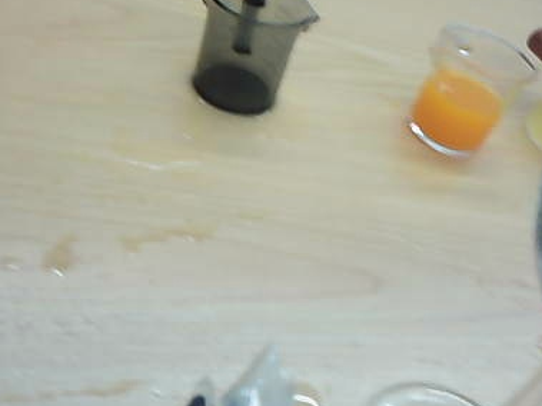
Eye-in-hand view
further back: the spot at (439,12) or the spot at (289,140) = The spot at (439,12)
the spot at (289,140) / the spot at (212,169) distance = 6 cm
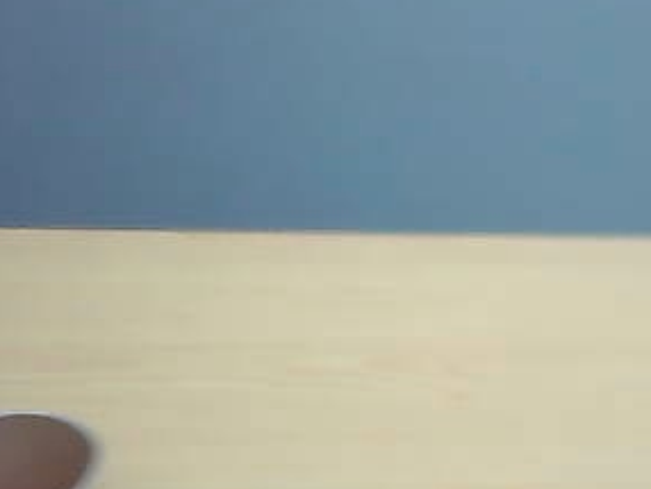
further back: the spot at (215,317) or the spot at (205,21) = The spot at (205,21)
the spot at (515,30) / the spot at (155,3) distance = 58 cm
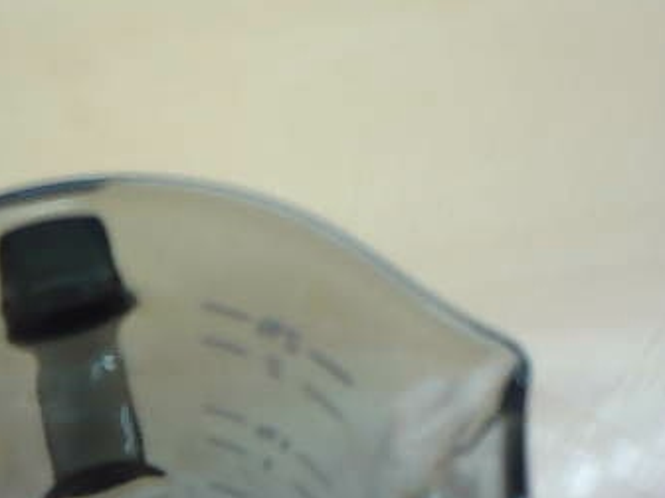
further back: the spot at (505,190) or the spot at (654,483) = The spot at (505,190)
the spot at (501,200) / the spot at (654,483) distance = 9 cm
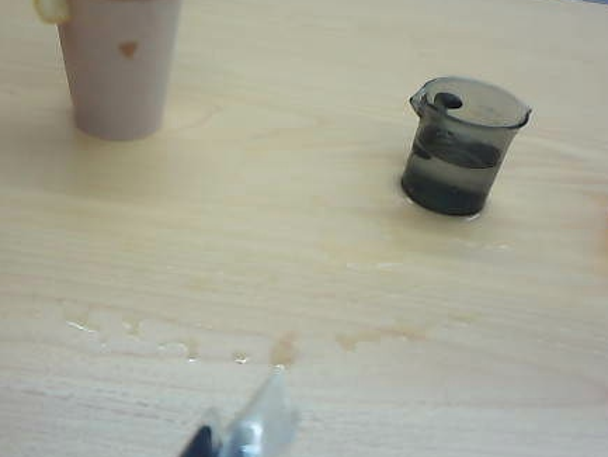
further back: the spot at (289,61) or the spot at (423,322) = The spot at (289,61)
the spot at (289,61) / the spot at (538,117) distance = 19 cm
